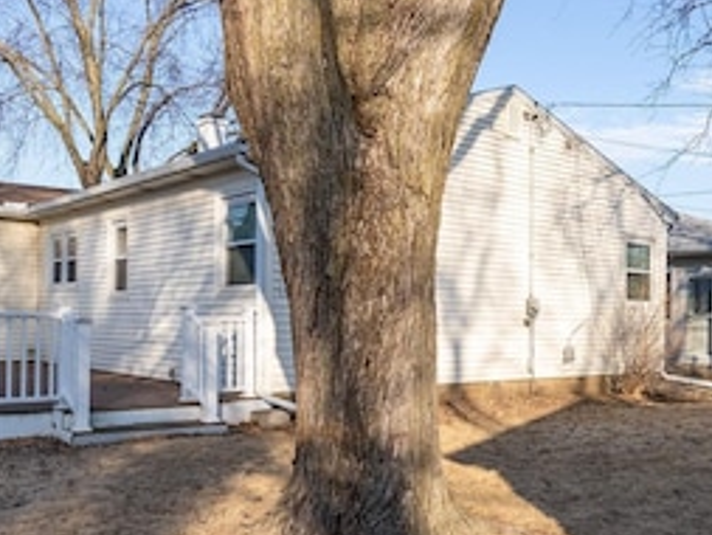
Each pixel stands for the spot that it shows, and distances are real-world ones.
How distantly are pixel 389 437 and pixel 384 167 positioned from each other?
1.25m

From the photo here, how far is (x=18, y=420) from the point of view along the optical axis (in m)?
8.81

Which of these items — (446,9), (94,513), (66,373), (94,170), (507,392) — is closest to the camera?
(446,9)

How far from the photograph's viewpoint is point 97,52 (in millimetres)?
25352

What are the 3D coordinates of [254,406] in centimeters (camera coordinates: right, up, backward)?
(-112, -159, -1011)

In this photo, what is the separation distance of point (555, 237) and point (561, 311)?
114cm

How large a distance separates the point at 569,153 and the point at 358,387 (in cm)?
1073

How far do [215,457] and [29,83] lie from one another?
20.1 m

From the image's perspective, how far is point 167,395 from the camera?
416 inches

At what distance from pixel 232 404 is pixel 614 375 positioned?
284 inches

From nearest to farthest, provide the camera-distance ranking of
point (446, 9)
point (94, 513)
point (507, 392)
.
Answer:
point (446, 9) < point (94, 513) < point (507, 392)

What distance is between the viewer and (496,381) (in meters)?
12.7

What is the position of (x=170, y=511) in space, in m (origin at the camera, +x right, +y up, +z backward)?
(-1.15, -1.54, -5.61)

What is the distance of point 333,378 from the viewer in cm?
413

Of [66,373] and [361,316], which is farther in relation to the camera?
[66,373]

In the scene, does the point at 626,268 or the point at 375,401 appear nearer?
the point at 375,401

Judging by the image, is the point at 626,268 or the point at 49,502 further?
the point at 626,268

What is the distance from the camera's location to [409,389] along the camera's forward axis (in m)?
4.15

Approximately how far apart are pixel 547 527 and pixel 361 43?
3.05 metres

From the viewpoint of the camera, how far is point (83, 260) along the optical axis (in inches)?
599

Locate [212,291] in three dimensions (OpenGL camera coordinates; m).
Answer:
(-1.80, -0.33, -11.53)

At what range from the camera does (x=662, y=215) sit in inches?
614

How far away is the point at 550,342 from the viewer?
1353 cm
